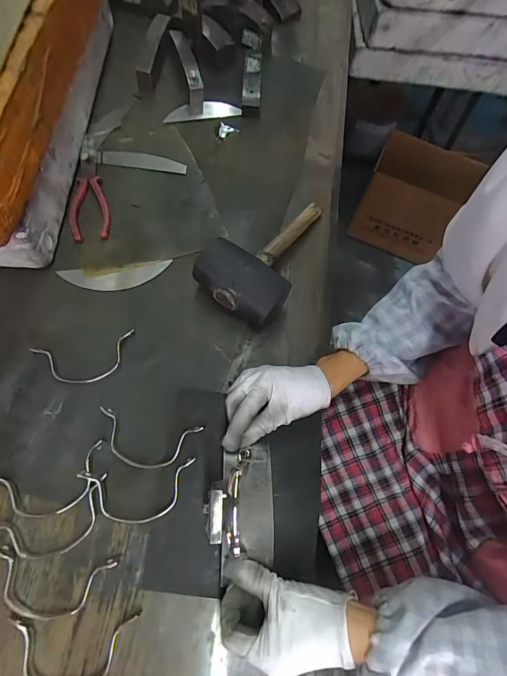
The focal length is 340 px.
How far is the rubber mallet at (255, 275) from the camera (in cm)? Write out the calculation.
Edges: (314, 203), (249, 326)
Actual span across the view ≈ 19.0 cm
Apparent span = sqrt((314 - 249)^2 + (326 - 203)^2) = 139 px
Distance from the camera = focal length * actual span / apparent span = 340 * 19.0 / 139 = 46.5 cm
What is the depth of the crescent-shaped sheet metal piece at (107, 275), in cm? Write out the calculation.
Edges: (56, 274), (172, 262)
Actual span across the view ≈ 16.1 cm
Apparent span = sqrt((172 - 56)^2 + (274 - 262)^2) = 117 px
Distance from the camera = focal length * actual span / apparent span = 340 * 16.1 / 117 = 46.8 cm
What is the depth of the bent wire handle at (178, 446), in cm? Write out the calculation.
Edges: (100, 410), (204, 429)
Actual span across the view ≈ 12.0 cm
Apparent span = sqrt((204 - 100)^2 + (429 - 410)^2) = 106 px
Distance from the camera = focal length * actual span / apparent span = 340 * 12.0 / 106 = 38.5 cm
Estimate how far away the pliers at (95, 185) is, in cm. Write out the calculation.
Edges: (88, 134), (101, 239)
Actual span across the view ≈ 15.9 cm
Apparent span = sqrt((101 - 88)^2 + (239 - 134)^2) = 106 px
Distance from the camera = focal length * actual span / apparent span = 340 * 15.9 / 106 = 51.0 cm
